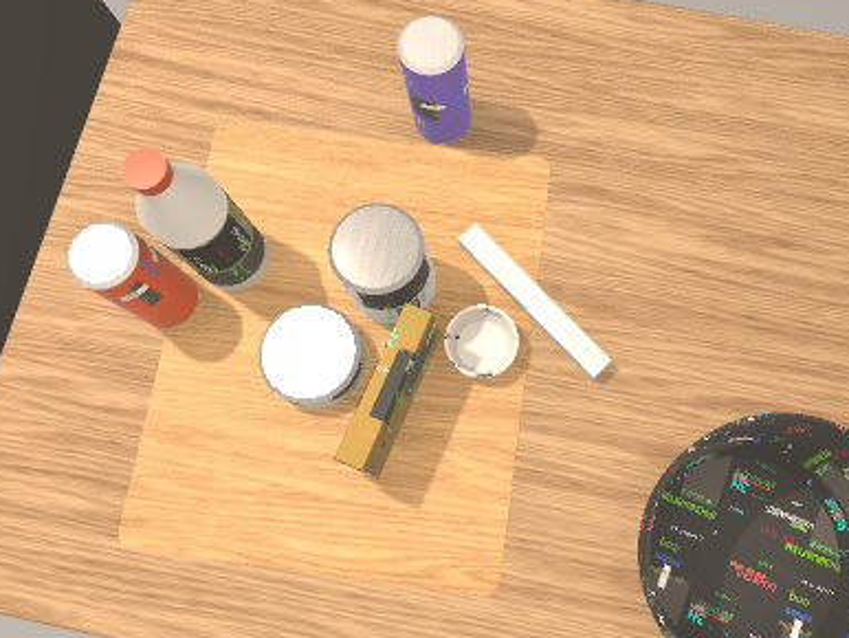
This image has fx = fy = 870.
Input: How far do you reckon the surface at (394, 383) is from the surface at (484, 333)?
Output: 120 millimetres.
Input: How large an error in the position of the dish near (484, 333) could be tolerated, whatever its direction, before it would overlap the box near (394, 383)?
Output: 6 millimetres.
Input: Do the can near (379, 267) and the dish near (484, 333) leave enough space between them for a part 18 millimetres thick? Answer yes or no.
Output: Yes.
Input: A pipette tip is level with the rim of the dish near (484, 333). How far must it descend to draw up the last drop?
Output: 21 millimetres.
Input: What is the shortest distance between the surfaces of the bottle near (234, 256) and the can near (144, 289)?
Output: 9 millimetres.
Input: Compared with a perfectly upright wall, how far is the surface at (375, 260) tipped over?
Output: 90 deg.
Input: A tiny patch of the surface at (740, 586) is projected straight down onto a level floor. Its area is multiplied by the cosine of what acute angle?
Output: 0 deg.
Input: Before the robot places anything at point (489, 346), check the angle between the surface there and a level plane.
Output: 0 deg.
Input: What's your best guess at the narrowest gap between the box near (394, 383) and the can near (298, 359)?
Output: 25 millimetres.
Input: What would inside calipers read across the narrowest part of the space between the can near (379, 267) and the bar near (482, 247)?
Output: 31 millimetres.
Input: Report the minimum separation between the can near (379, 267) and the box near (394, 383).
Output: 5 millimetres.
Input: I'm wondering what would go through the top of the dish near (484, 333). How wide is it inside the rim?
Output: 57 millimetres.
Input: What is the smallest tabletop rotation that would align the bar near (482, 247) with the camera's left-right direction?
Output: 48 deg.
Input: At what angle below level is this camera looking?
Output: 75 deg.
